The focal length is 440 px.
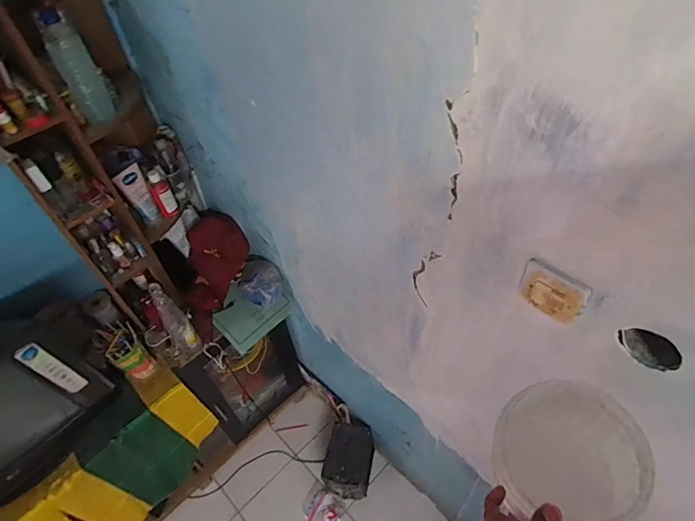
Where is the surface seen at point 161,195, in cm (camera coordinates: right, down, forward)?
(-50.2, -17.5, 119.6)

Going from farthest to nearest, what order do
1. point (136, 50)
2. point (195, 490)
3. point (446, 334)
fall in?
point (195, 490) → point (136, 50) → point (446, 334)

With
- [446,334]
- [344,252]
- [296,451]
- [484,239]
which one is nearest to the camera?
[484,239]

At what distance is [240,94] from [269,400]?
1281 mm

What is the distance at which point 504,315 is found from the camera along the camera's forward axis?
69.7cm

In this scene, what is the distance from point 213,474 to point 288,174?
4.442 ft

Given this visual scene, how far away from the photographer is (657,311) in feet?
1.625

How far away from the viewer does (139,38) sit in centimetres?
108.5

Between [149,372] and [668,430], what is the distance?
1.288 m

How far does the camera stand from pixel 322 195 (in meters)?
0.876

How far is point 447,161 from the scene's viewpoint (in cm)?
58.6

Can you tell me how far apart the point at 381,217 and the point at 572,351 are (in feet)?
1.186

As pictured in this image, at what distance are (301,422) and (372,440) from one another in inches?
13.30

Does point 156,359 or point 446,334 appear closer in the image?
point 446,334

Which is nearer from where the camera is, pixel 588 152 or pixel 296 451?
pixel 588 152

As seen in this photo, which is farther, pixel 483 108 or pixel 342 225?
pixel 342 225

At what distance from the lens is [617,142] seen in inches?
16.40

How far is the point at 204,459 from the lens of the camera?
5.341 ft

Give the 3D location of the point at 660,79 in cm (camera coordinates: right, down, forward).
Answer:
(25.7, -14.8, 36.3)

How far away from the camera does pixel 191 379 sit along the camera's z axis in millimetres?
1346

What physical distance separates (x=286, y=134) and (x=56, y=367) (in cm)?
78.0

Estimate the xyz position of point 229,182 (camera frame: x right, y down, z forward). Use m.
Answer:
(-0.318, -0.212, 1.197)

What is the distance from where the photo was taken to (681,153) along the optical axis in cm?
38.4
